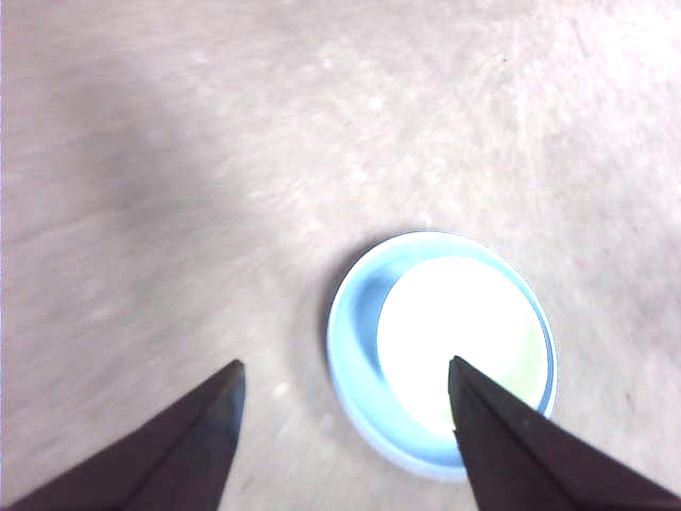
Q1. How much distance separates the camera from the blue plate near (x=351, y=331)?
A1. ~0.403 m

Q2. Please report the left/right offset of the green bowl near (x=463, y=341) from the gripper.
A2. 0.102 m to the right

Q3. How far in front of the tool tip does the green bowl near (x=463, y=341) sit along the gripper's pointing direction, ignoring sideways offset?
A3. ~0.274 m

